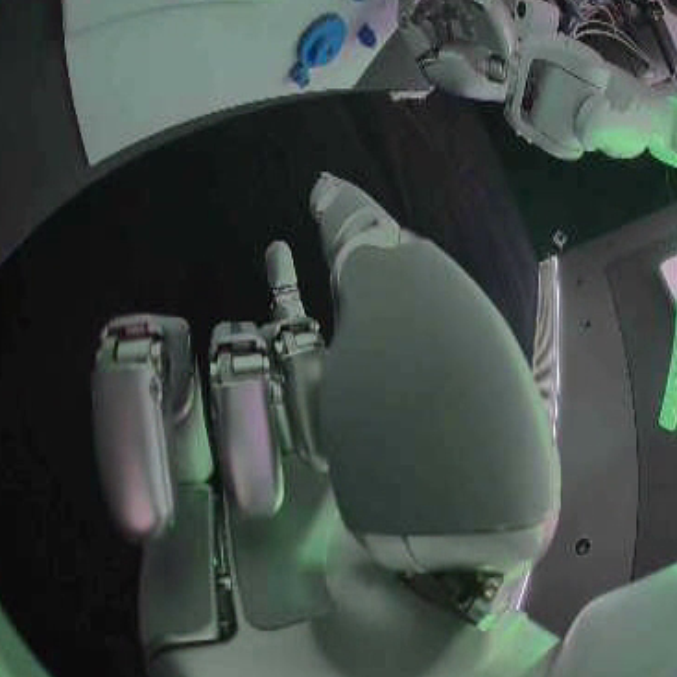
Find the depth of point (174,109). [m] 0.156 m
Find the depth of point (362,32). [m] 0.208 m
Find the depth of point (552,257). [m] 1.917 m
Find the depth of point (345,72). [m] 0.279 m
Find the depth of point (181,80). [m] 0.135 m
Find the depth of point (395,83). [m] 0.403 m
